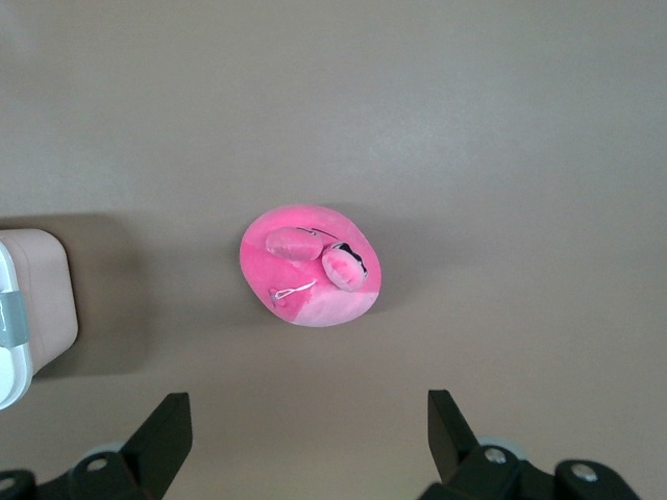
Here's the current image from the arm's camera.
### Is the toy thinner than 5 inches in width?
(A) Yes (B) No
(B)

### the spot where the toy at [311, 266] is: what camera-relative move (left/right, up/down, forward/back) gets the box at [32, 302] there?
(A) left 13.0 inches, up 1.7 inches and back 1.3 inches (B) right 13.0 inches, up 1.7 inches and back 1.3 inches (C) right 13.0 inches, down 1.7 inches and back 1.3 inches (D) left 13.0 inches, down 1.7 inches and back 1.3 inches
(B)

